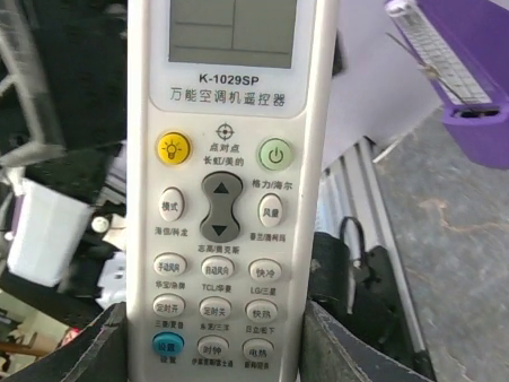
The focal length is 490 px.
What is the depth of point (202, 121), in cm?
11.2
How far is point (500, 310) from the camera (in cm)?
41.9
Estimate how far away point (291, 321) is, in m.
0.127
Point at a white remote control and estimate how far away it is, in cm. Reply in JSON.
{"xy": [230, 38], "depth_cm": 10.6}
